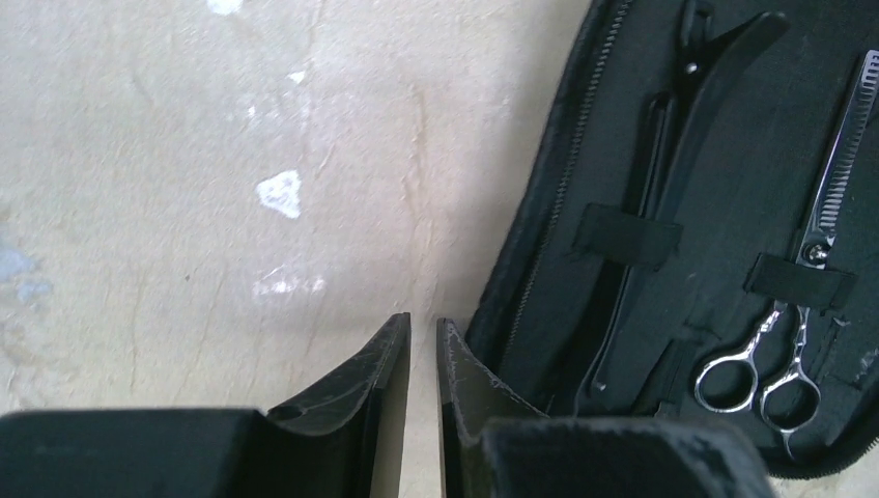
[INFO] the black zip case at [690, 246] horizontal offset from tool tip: right 4.0 inches
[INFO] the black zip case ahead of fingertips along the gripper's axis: 1.3 inches
